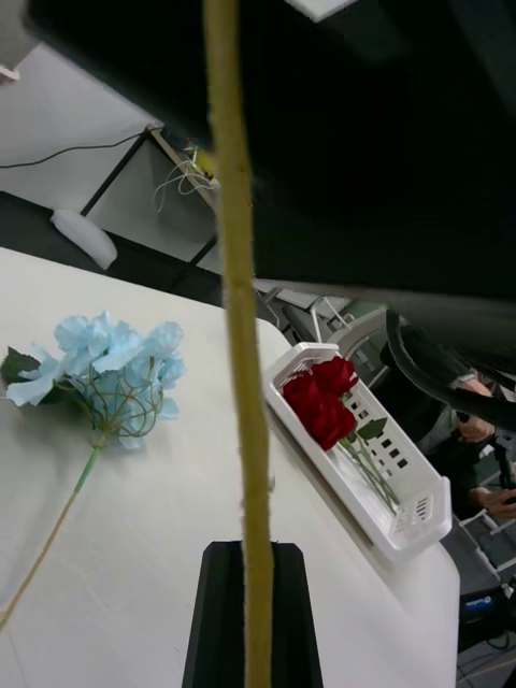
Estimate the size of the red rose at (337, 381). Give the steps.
Actual size ≈ 6.5 cm
Opposite edges: (330, 362), (342, 394)
Size in the image = √((342 - 330)² + (394 - 362)²) = 34 px
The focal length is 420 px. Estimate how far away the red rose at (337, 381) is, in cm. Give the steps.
Depth = focal length · actual size / size in the image = 420 · 6.5 / 34 = 80.3 cm
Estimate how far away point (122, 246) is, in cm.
267.2
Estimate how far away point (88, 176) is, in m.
2.19
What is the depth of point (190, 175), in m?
2.05
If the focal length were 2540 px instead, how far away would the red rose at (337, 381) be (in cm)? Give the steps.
Depth = focal length · actual size / size in the image = 2540 · 6.5 / 34 = 485.6 cm
